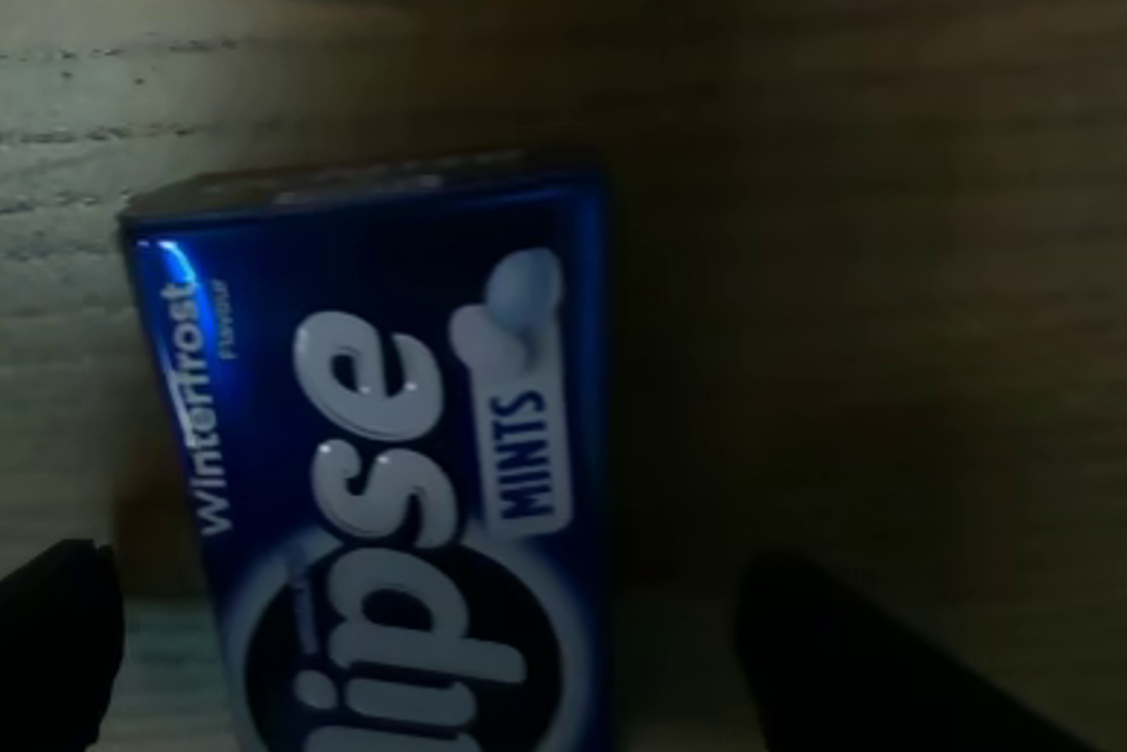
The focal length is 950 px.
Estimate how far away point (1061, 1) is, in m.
0.093
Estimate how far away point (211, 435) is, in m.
0.085
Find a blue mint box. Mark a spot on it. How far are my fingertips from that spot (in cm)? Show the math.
Where the fingertips would meet: at (450, 540), depth ≈ 9.8 cm
Blue mint box: at (391, 485), depth ≈ 8.4 cm
Ahead = object depth - fingertip depth = 8.4 - 9.8 = -1.4 cm
Right of the fingertips ≈ -0.5 cm
Down from the fingertips ≈ -0.9 cm
Distance = √(ahead² + right² + down²) = √((-1.4)² + (-0.5)² + (-0.9)²) = 1.7 cm
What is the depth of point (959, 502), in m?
0.106
